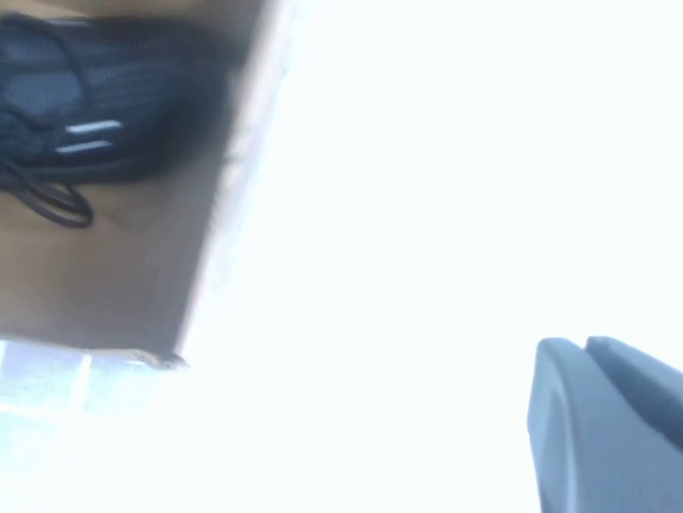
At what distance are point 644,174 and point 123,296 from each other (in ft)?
1.170

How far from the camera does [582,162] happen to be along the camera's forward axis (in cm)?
44.5

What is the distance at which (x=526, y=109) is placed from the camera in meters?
0.448

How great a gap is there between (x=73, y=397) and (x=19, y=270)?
0.080 meters

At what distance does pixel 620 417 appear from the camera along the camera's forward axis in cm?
8.6

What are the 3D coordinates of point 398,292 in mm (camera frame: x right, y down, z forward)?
(42, 19, 411)

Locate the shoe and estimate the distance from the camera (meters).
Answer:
[86,96], 0.346 meters

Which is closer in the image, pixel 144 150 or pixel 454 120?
pixel 144 150

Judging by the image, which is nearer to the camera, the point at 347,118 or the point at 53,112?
the point at 53,112

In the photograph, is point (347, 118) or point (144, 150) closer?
point (144, 150)

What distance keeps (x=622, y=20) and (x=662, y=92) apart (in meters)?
0.060

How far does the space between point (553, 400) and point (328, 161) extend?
1.076ft

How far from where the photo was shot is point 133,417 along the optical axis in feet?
1.234

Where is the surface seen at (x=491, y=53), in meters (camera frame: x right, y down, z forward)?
(0.111, -0.146, 0.452)

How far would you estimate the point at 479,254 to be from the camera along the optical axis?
42.3 centimetres

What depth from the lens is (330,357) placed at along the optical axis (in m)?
0.398

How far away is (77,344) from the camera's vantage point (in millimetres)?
376

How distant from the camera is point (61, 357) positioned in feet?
1.237
